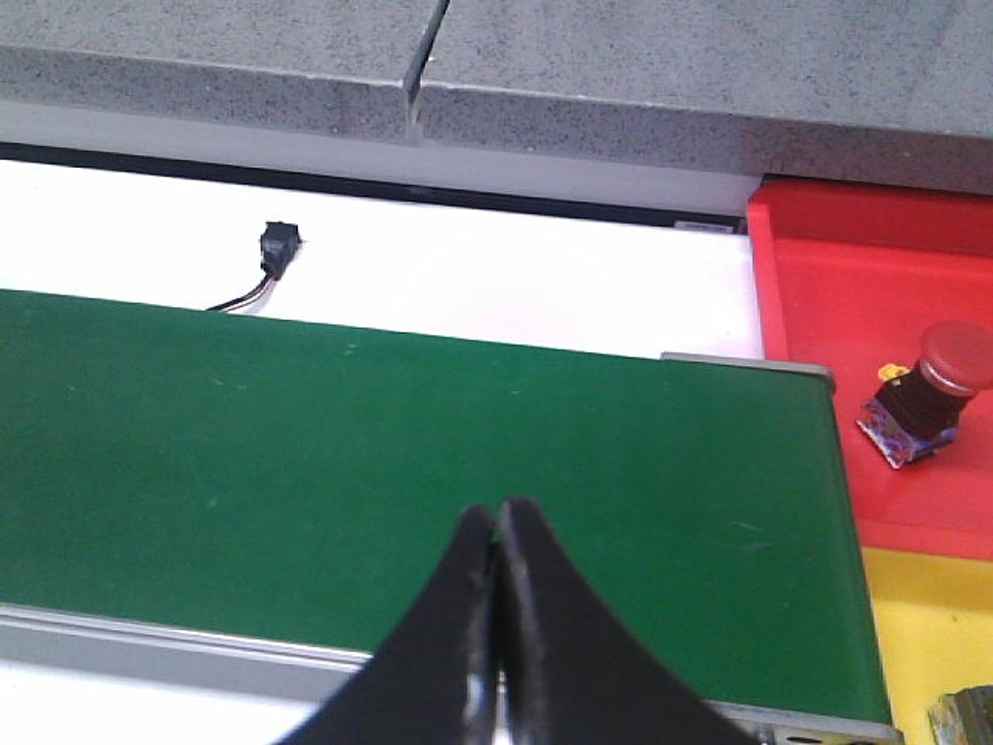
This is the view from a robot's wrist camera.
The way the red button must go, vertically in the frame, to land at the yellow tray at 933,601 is down.
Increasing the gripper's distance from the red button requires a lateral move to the left.
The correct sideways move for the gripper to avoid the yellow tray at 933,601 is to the left.
